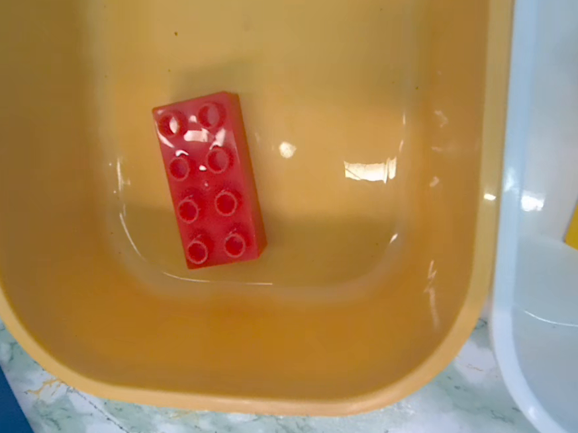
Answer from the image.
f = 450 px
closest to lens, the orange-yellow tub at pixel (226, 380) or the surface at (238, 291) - the orange-yellow tub at pixel (226, 380)
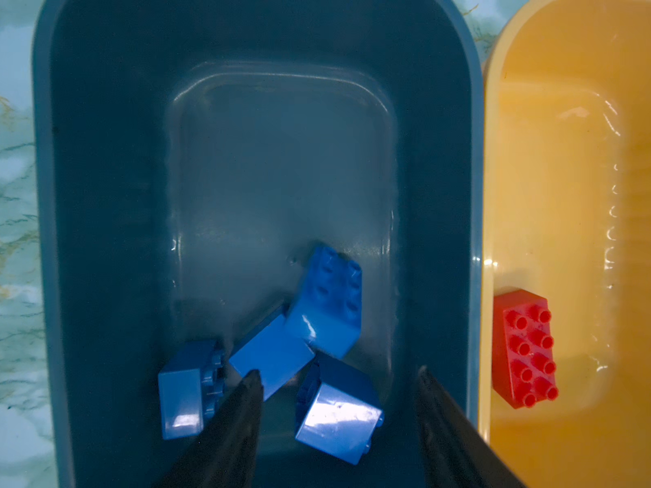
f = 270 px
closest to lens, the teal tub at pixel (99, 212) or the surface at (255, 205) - the teal tub at pixel (99, 212)
